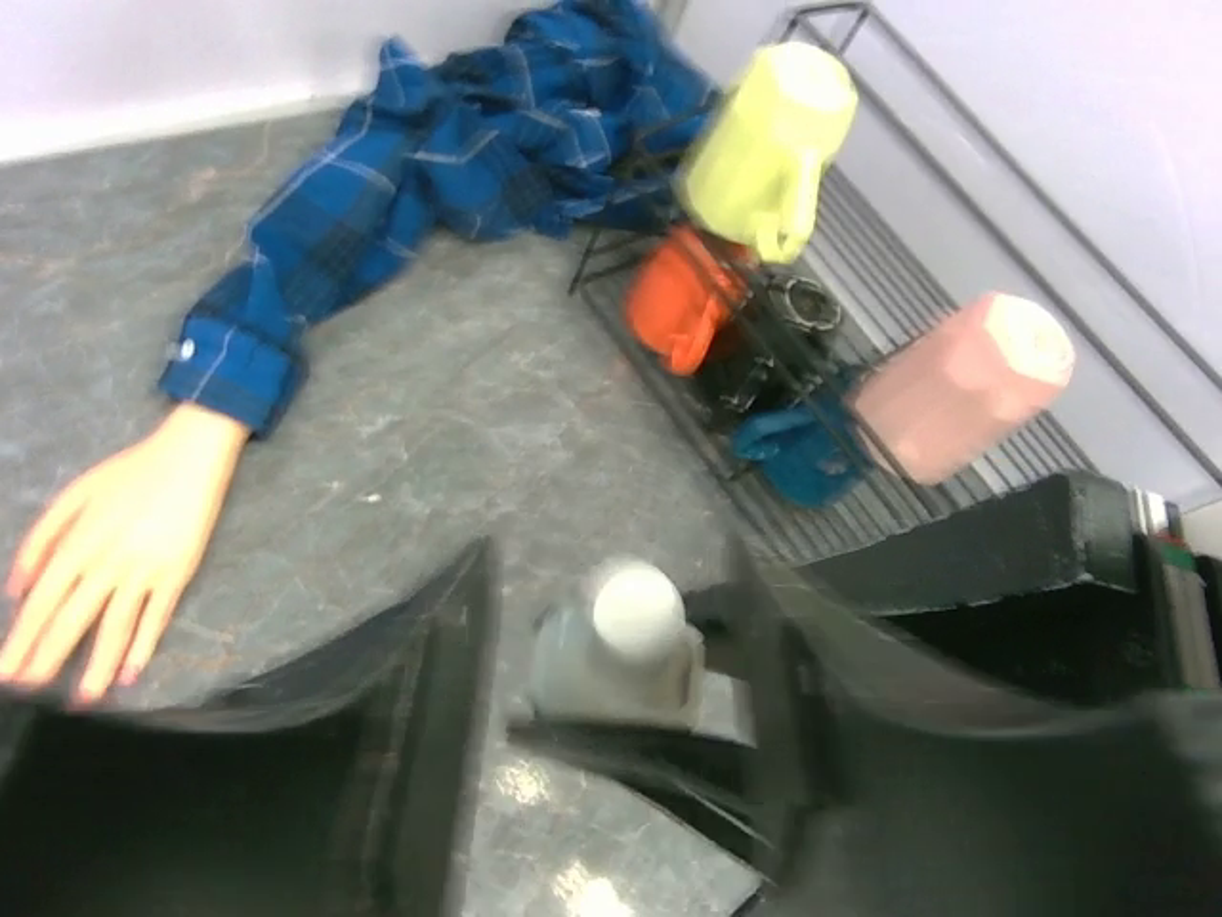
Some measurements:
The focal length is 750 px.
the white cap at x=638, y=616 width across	0.015 m
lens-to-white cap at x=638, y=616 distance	0.120 m
